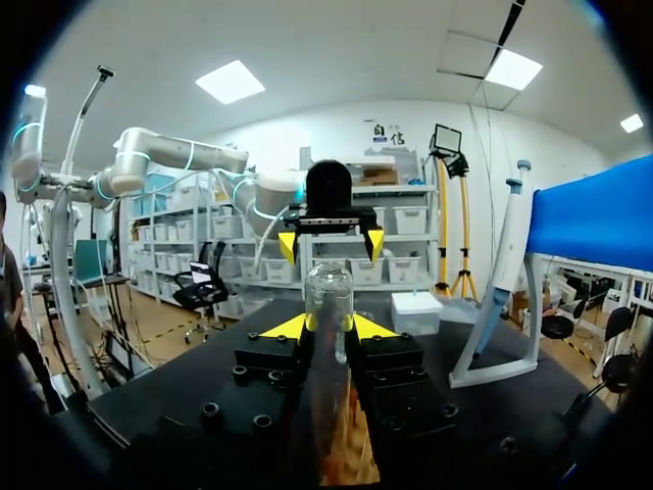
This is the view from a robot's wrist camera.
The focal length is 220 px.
**Question:** In this picture, how far from the camera is the spot at (x=230, y=261)? Tell me briefly.
**Answer:** About 2.08 m.

**Question:** Camera-to-spot at (x=307, y=55) range? Answer in a sentence.
**Answer:** It's roughly 1.47 m from the lens.

**Question:** The spot at (x=373, y=305) — depth? Tell me briefly.
**Answer:** Close to 0.64 m.

**Question:** Say how much deeper the spot at (x=472, y=208) sits than the spot at (x=245, y=323). Tell me briefly.
**Answer:** Roughly 1.48 m farther from the camera.

**Question:** Along the viewing direction, how far away is the spot at (x=217, y=100)? Tell me briefly.
**Answer:** Close to 1.98 m.

**Question:** How far is the spot at (x=465, y=303) away from the spot at (x=230, y=261)? Answer in a sentence.
**Answer:** It comes to 2.14 m.

**Question:** How far away from the viewer does the spot at (x=465, y=303) sit? Answer in a sentence.
**Answer:** The camera is 0.46 m from the spot at (x=465, y=303).

